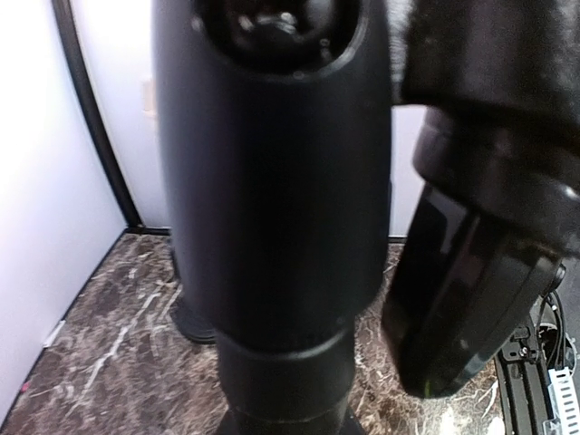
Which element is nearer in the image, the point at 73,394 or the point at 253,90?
the point at 253,90

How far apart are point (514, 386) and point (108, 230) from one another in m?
0.801

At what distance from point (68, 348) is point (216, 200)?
0.558m

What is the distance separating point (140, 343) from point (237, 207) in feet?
1.567

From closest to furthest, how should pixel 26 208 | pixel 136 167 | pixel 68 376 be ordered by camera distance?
pixel 68 376 < pixel 26 208 < pixel 136 167

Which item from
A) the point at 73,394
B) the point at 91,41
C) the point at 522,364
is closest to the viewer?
the point at 522,364

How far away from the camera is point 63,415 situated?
1.020 ft

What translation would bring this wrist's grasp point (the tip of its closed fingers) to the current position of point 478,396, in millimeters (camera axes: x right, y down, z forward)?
(242, 169, 199)

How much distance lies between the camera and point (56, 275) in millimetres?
477

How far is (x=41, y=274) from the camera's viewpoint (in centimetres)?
44.0

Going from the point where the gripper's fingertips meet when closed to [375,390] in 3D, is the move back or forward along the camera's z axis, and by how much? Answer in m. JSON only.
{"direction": "forward", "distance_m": 0.239}

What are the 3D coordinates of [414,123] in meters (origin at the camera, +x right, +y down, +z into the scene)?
(0.217, -0.156, 0.465)

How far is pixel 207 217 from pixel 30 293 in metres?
0.588

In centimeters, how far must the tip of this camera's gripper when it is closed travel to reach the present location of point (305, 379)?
5.3

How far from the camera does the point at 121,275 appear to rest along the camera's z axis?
1.765 feet

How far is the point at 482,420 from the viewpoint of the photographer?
0.869 ft

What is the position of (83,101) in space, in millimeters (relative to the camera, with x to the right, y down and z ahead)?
(-401, -237, 508)

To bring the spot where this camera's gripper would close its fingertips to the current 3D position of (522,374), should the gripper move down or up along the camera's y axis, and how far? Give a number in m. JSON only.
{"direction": "down", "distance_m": 0.157}

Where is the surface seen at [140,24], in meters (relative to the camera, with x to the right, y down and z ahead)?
(-0.248, -0.340, 0.431)

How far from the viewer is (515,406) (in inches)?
10.35

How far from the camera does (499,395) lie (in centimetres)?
28.4

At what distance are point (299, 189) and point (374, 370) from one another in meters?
0.391

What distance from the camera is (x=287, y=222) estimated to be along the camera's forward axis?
0.121 feet

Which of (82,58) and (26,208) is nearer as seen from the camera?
(26,208)

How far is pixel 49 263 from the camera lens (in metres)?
0.461

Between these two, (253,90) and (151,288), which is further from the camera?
(151,288)

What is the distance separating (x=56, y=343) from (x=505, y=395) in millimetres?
693
